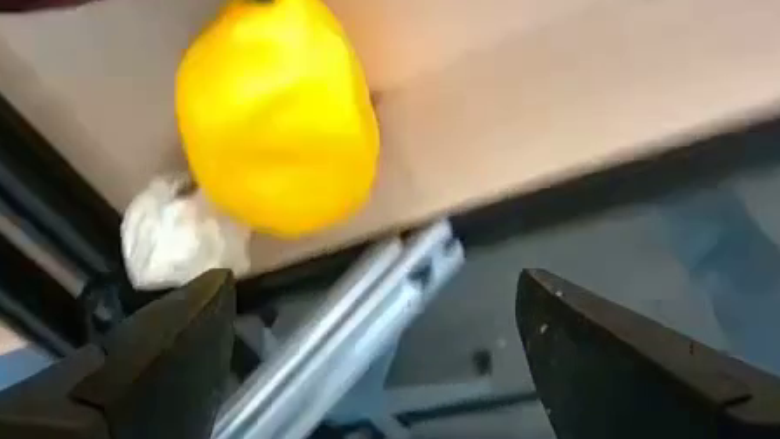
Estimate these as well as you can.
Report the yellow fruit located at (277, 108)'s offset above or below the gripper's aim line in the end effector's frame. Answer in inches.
1.2 in up
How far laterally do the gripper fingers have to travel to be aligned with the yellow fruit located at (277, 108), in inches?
0.9 in to the left
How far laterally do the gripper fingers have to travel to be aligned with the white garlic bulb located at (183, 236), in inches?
2.2 in to the left
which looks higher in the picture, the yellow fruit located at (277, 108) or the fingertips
the yellow fruit located at (277, 108)
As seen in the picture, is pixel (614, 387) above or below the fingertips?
below
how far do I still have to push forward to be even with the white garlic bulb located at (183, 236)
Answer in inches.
2.6 in
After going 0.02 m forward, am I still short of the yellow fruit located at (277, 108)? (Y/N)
Y
